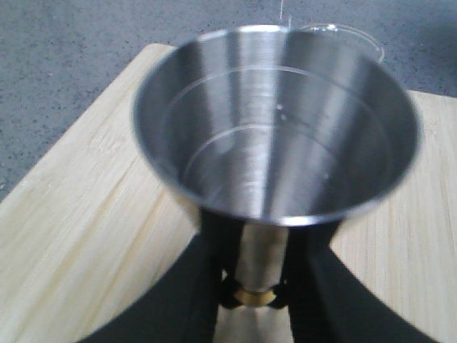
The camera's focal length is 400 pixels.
alignment move for the jigger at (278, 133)?
A: right by 0.5 centimetres, up by 3.9 centimetres B: right by 0.5 centimetres, down by 3.9 centimetres
Answer: A
Lateral offset, tool tip to the cutting board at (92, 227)?
A: left by 7.6 centimetres B: right by 7.6 centimetres
Answer: A
how far ahead along the gripper direction is the cutting board
A: 6.3 centimetres B: 11.9 centimetres
Answer: A
